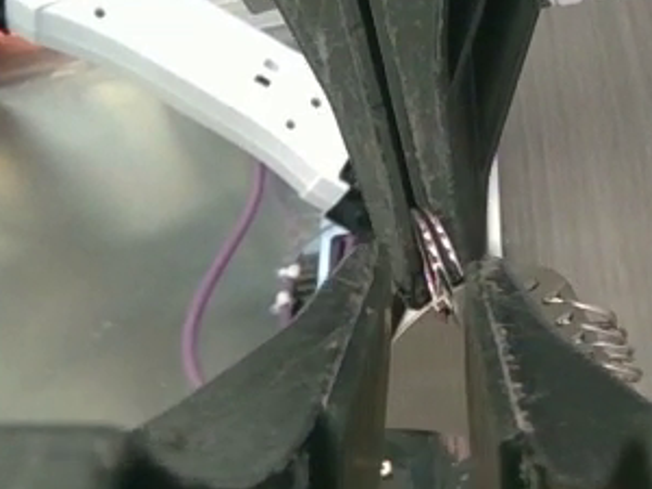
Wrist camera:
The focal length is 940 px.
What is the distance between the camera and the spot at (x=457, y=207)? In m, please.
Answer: 0.169 meters
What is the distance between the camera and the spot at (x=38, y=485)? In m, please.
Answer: 0.040 meters
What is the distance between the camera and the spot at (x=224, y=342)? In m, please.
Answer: 0.652 meters
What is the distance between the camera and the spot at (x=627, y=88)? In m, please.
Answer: 0.638 meters
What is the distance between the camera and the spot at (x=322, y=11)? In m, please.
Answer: 0.167 meters
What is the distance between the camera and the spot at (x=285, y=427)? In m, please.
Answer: 0.083 meters
